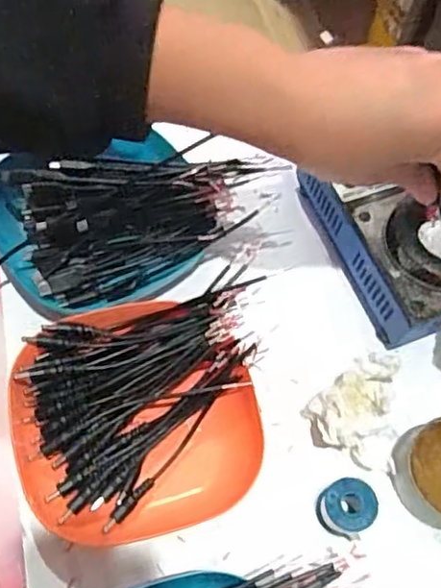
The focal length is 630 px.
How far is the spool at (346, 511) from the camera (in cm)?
36.8
